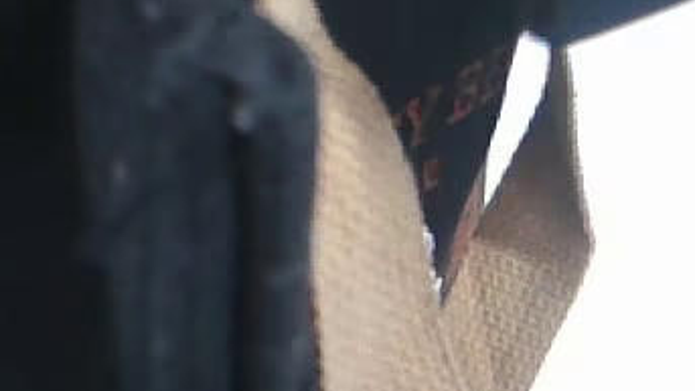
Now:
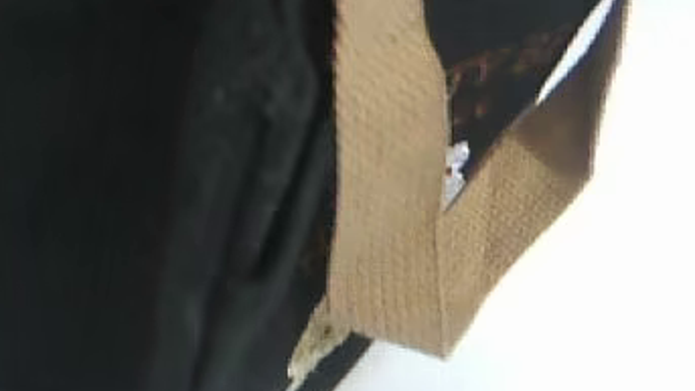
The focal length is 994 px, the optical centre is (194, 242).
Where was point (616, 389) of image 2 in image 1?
out of view
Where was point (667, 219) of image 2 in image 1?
[652, 268]
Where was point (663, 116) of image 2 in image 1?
[601, 159]
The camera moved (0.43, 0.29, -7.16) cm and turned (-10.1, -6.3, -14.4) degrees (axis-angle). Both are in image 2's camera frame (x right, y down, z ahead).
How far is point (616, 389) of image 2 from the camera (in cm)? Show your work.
Same point in image 1: out of view, so can't triangulate
Estimated depth: about 33.8 cm
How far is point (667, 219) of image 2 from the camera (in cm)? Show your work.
Same point in image 1: (652, 268)
Lens distortion: small
Without the rotation = (652, 268) rotated by (10.1, 6.3, 14.4) degrees = (791, 225)
Shift in x = 791 - 667 = 124 px
Pixels from centre = 791 - 194 = 597 px
Depth = (focal length * move right - pixels from centre * move ahead) / shift = (994 * 0.43 - 597 * (-7.16)) / 124 = (427.42 - (-4274.52)) / 124 = 4701.94 / 124 = 37.9 cm
